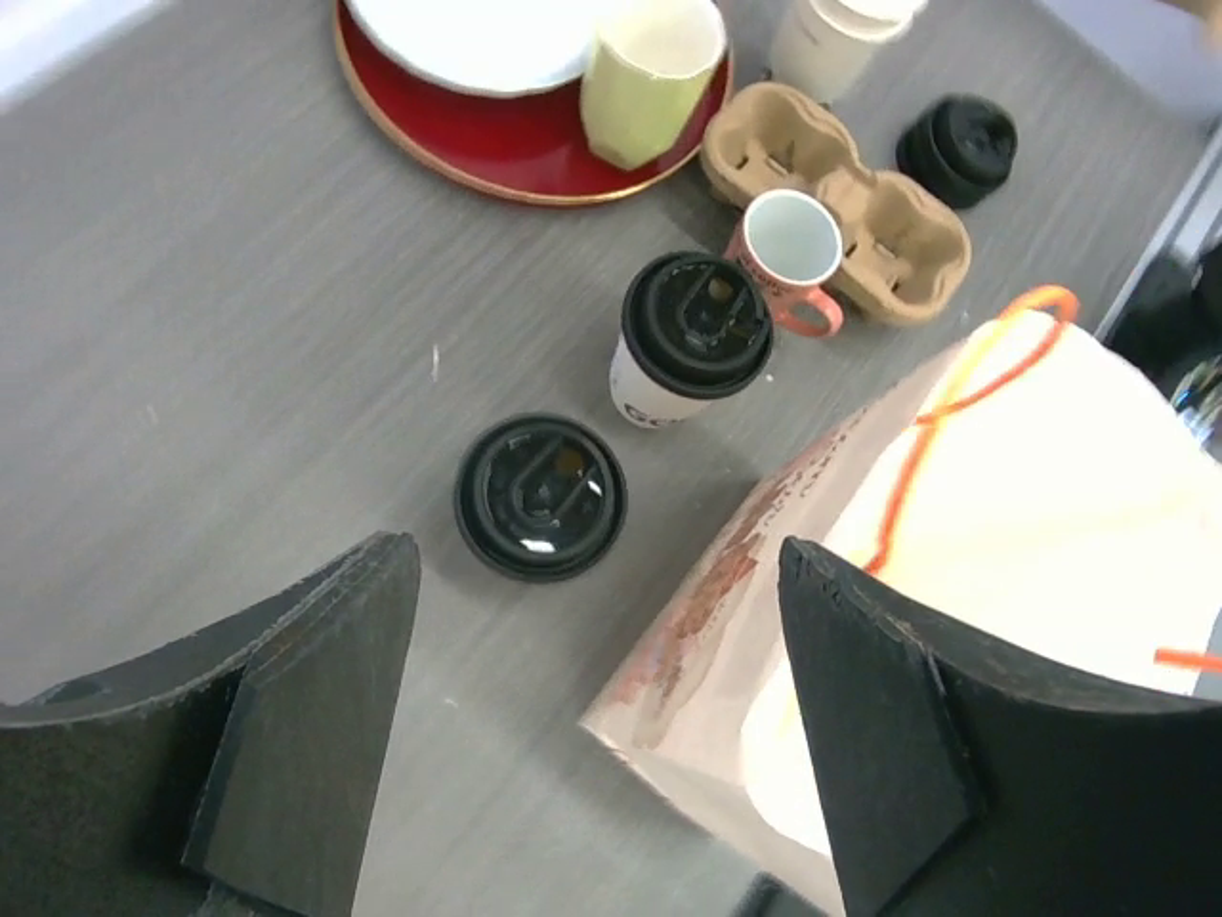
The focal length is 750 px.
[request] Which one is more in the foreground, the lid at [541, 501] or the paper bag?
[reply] paper bag
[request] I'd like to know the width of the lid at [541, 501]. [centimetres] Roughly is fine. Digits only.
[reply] 9
